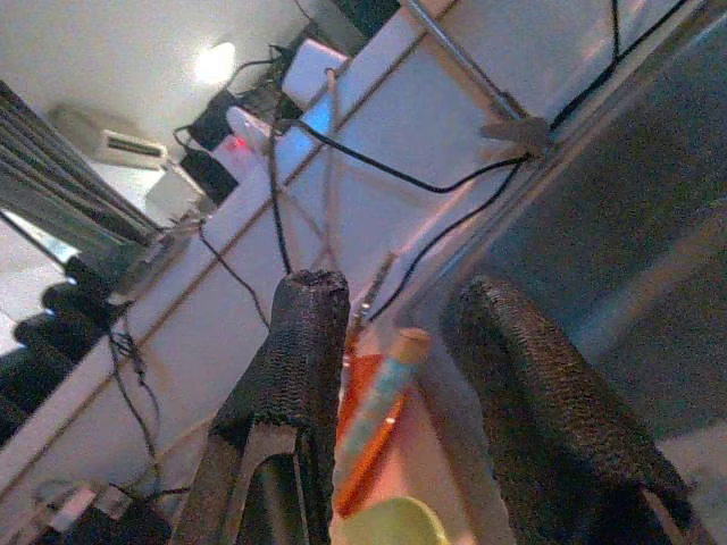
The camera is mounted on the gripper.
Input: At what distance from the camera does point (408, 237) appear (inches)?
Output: That's 22.7 in.
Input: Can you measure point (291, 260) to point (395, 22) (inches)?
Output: Somewhere around 11.9 in.
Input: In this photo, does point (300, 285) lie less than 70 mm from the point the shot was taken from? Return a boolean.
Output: false
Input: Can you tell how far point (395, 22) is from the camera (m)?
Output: Looks like 0.516 m.
